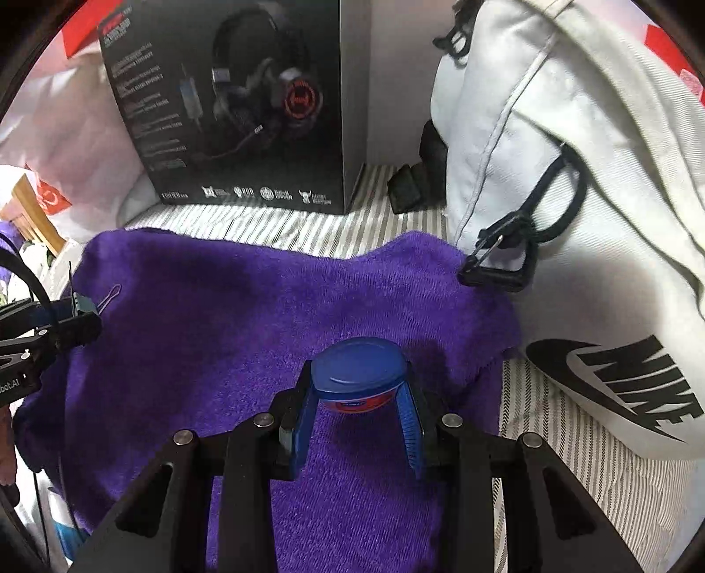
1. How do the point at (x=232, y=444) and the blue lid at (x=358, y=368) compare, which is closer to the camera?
The point at (x=232, y=444)
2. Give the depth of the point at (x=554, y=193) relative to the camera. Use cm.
Roughly 7.1 centimeters
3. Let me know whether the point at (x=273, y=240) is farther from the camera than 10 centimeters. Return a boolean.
True
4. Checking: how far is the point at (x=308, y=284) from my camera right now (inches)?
Roughly 5.6 inches
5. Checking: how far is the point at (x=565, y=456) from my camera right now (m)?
Roughly 0.112 meters
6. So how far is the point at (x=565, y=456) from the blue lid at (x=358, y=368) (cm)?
Roughly 15.1 centimeters
